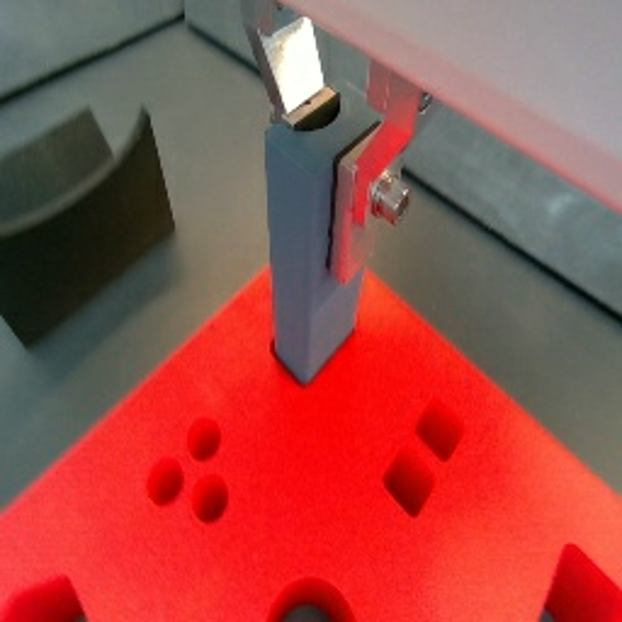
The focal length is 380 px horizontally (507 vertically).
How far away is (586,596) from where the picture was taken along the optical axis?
0.517 feet

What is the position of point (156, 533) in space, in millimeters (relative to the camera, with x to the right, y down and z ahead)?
(-57, 64, 147)

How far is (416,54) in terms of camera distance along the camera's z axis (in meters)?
0.072

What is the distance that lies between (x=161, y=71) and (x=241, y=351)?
327 millimetres

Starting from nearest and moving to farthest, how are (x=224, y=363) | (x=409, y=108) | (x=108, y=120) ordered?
(x=409, y=108), (x=224, y=363), (x=108, y=120)

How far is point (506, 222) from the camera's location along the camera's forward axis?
29.5 centimetres

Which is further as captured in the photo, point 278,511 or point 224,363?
point 224,363

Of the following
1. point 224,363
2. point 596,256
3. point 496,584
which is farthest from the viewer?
point 596,256

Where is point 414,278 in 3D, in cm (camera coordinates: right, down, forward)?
(8.1, -2.0, 28.0)

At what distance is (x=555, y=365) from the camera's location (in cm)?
24.8

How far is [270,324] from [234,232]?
0.118 meters

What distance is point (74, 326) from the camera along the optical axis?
252 millimetres

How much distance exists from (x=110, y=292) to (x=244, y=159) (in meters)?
0.144

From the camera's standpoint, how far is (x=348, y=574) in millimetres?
143

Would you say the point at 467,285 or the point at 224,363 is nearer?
the point at 224,363

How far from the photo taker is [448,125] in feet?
1.038

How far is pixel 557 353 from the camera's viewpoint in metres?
0.252

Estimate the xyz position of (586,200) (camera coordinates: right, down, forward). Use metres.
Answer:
(0.204, -0.061, 0.272)

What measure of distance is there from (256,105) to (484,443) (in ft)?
1.042

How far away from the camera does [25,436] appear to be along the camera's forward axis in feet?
0.708

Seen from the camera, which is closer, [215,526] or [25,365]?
[215,526]

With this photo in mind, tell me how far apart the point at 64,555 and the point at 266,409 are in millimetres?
88

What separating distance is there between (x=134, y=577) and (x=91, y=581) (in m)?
0.016
